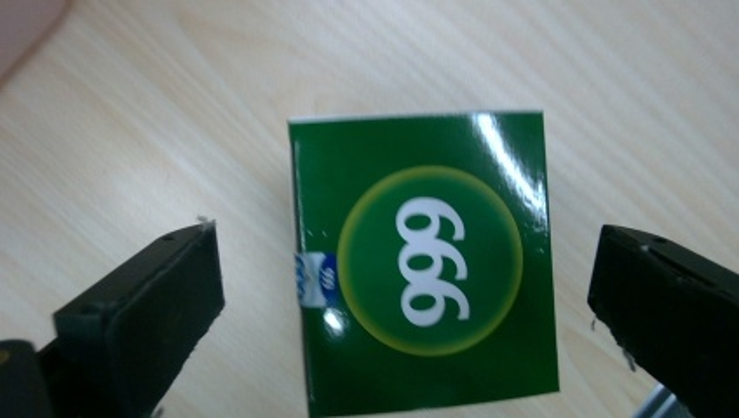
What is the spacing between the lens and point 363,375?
108 mm

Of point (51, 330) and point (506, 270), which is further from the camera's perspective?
point (51, 330)

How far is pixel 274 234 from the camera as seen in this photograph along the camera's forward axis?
0.181 m

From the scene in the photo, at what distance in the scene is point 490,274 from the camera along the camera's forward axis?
11.0cm

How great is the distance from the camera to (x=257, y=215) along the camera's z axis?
181 mm

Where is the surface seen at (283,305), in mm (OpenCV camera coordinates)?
(-41, 47, 182)

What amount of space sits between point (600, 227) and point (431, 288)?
133 mm

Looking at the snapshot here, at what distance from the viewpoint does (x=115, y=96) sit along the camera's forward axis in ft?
0.575

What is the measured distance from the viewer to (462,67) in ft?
0.615

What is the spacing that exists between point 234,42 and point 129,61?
0.161 feet

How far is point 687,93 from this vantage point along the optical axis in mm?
196

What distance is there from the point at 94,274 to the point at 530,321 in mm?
187

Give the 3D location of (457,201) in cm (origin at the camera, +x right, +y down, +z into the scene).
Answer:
(2.5, -0.2, 10.9)

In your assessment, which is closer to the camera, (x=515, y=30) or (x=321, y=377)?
(x=321, y=377)

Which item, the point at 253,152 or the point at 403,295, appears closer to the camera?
the point at 403,295

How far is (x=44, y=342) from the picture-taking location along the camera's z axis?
17.4 cm

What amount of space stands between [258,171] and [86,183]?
0.261ft

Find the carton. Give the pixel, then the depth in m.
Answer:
(427,262), 0.108 m
